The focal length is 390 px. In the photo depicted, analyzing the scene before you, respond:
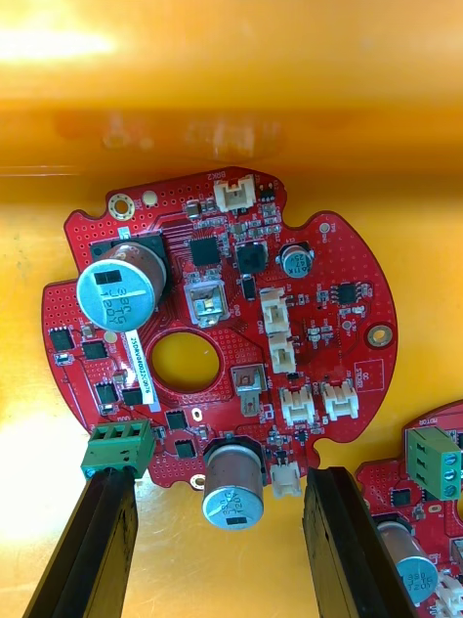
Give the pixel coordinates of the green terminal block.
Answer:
[117, 448]

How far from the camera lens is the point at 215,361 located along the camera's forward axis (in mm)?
109

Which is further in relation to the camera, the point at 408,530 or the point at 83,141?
the point at 408,530

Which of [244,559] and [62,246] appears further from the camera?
[244,559]

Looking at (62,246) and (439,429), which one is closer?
(62,246)

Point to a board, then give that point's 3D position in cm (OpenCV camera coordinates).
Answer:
(292, 290), at (1.6, -0.5, 10.3)

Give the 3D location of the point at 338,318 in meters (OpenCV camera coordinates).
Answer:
(0.029, 0.003, 0.107)

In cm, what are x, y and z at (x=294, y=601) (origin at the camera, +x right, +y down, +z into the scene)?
(2.3, 10.9, 14.5)

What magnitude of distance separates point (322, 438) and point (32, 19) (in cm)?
13.1

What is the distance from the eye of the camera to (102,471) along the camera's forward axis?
9.8 cm

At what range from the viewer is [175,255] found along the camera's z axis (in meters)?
0.098

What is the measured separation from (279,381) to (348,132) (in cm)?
6.8

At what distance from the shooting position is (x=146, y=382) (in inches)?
4.23

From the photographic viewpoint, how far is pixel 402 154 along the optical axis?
97 mm

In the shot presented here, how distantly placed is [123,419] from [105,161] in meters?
0.070

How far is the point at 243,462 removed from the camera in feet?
0.356

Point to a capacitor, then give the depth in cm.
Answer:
(233,475), 10.4 cm

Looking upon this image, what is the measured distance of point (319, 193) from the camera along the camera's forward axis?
9.8 centimetres

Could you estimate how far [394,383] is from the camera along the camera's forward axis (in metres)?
0.118

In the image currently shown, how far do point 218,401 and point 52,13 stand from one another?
4.01 inches
